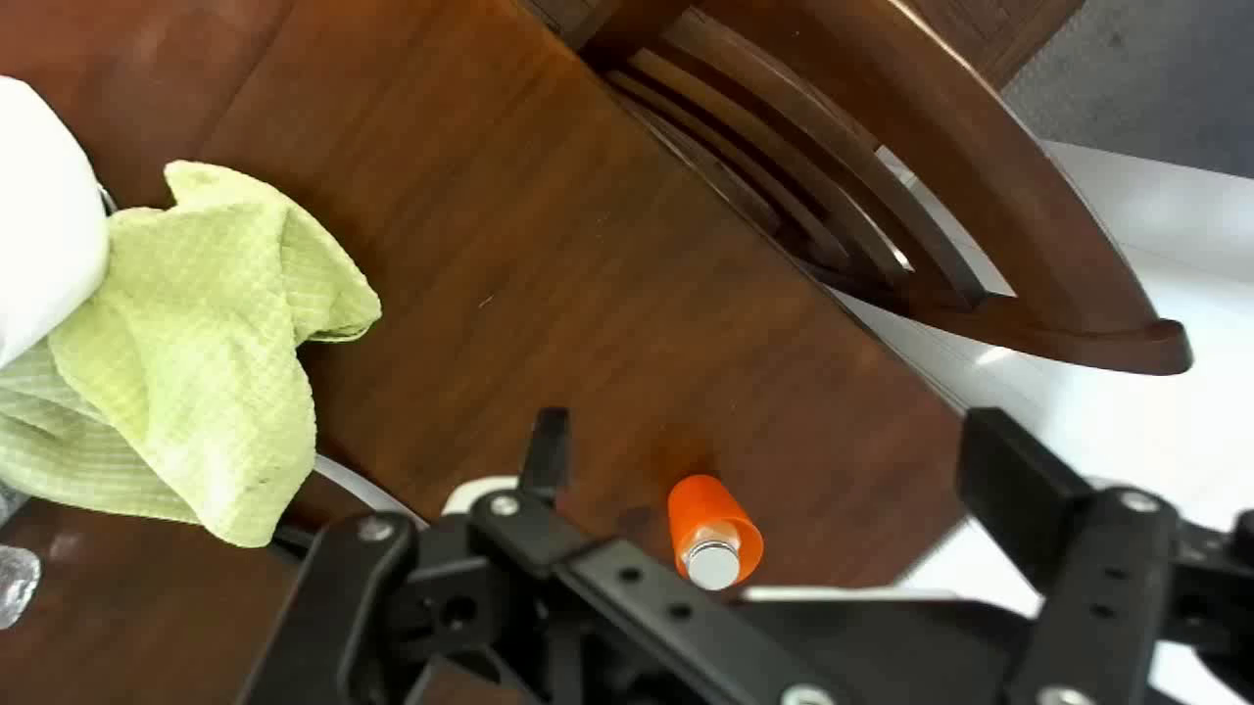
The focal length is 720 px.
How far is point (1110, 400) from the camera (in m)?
0.741
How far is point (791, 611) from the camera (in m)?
0.096
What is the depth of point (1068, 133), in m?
1.504
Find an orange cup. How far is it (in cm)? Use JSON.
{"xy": [716, 537], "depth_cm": 59.8}
